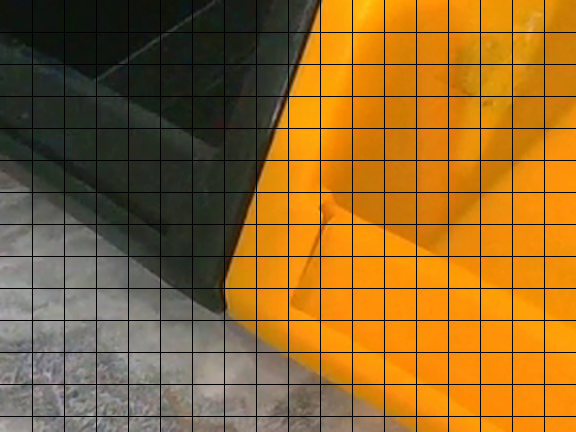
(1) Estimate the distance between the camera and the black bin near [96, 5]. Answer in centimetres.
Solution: 25.3
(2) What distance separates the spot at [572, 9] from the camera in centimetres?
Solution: 20.3
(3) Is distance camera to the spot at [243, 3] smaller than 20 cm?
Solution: no
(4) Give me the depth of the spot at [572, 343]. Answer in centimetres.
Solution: 12.2
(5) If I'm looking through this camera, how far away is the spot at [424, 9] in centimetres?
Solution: 15.2
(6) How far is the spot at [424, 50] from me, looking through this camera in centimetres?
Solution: 15.8
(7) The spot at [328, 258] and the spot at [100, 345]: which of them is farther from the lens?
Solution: spot at [100, 345]
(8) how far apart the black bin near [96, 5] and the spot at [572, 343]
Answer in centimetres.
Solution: 18.1
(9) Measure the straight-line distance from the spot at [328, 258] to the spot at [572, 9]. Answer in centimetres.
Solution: 10.1
